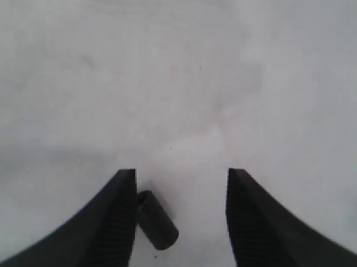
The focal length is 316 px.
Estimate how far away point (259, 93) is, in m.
0.23
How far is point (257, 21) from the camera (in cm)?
23.0
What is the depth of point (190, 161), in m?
0.21
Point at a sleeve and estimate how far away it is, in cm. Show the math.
Position in the image: (156, 220)
Edge pixels: (141, 228), (166, 212)
Size in the image = √((166 − 141)² + (228 − 212)²) = 30 px
Actual size ≈ 1.8 cm
Depth = focal length × actual size ÷ size in the image = 316 × 1.8 ÷ 30 = 19.0 cm
